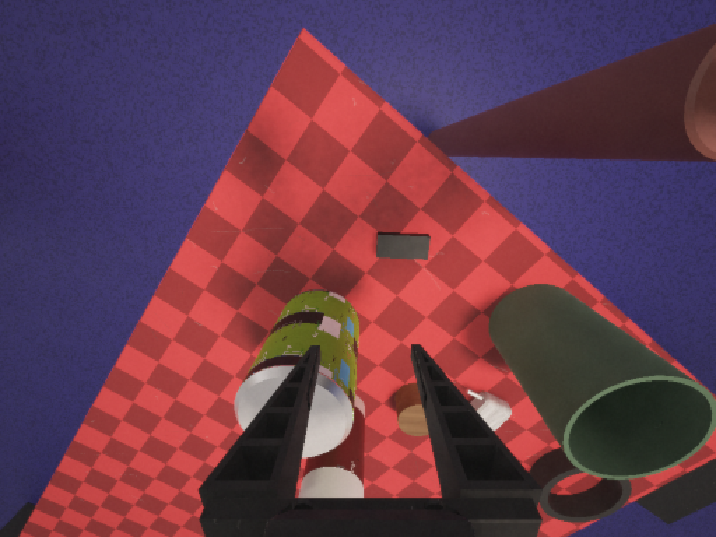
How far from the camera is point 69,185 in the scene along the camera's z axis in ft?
3.880

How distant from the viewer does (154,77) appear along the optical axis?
103.0cm

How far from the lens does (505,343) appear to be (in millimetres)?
238

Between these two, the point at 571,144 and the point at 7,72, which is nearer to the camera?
the point at 571,144

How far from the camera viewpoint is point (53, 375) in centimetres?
155.8

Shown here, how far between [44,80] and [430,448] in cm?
166.0

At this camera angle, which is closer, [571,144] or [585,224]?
[571,144]

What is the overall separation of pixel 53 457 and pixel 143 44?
2396 mm

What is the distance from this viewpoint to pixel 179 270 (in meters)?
0.265

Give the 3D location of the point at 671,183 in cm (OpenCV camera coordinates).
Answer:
(116.8, -31.5, 108.5)

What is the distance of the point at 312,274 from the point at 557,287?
0.213 metres

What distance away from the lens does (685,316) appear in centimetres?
127.8

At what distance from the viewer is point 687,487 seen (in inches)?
45.66

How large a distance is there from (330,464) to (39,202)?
1686 millimetres

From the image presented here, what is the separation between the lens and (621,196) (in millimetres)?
1108

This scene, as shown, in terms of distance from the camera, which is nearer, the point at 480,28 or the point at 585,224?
the point at 480,28

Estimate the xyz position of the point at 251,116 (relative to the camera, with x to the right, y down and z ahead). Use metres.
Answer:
(-0.390, -0.553, 1.063)

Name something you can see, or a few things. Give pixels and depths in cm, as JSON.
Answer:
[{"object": "mug", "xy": [595, 364], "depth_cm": 16.7}, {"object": "can", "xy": [336, 375], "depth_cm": 17.5}, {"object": "block", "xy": [403, 245], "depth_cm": 23.7}, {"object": "cylinder", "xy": [410, 410], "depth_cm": 27.5}, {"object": "plug", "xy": [491, 409], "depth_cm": 28.6}]
